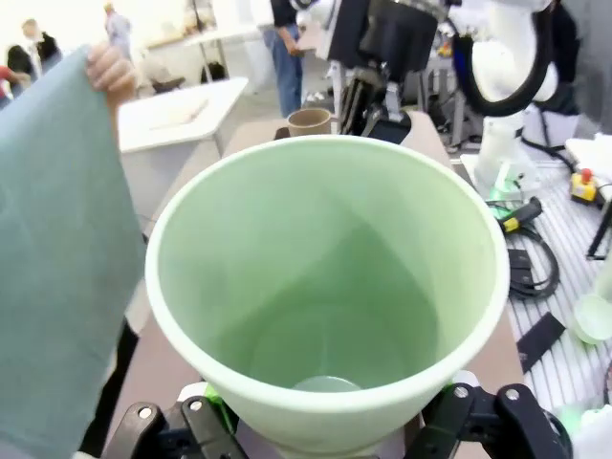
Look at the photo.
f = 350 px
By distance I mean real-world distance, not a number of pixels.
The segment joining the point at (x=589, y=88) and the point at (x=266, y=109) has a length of 355 centimeters.
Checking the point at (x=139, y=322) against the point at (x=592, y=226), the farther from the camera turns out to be the point at (x=139, y=322).
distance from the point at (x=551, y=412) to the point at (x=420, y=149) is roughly 67 centimeters
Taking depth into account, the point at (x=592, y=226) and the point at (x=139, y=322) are 187 centimeters apart.
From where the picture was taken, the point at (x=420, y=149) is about 84 centimeters away.
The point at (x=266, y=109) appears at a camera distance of 346 centimeters.
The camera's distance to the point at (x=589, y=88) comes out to 256 centimeters.
